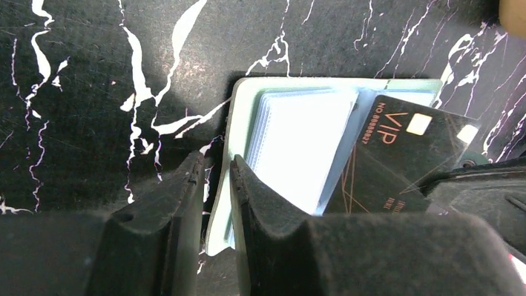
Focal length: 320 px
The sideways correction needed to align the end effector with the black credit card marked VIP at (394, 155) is 98 mm to the right.
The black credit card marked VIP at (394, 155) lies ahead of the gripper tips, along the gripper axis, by 16 mm.
